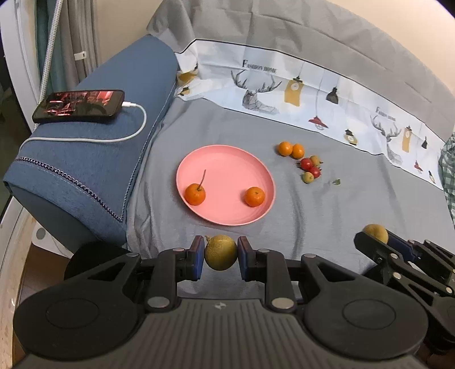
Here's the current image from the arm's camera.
Question: Measured from the camera, is the pink plate near (227, 158) closer or farther than the greenish-yellow round fruit near (220, 256)?
Answer: farther

Question: If the greenish-yellow round fruit near (220, 256) stays put, does the grey bed cover near (341, 215) need a nudge closer to the camera or farther from the camera to meet it?
Answer: closer

Question: Relative position in the image: is the grey bed cover near (341, 215) right or left of the greenish-yellow round fruit near (220, 256)?
Answer: right

Question: right or left: where does the grey bed cover near (341, 215) have to go to get to the pink plate near (227, 158)?
Answer: left

Question: To land on the greenish-yellow round fruit near (220, 256), should the pink plate near (227, 158) move up or down on screen?
Answer: down

Question: Would a 50 centimetres gap between the fingers be too small for the pink plate near (227, 158)? (Y/N)
Answer: N

Question: can you tell me if the grey bed cover near (341, 215) is down or up from the pink plate near (227, 158) in the picture?
Answer: down

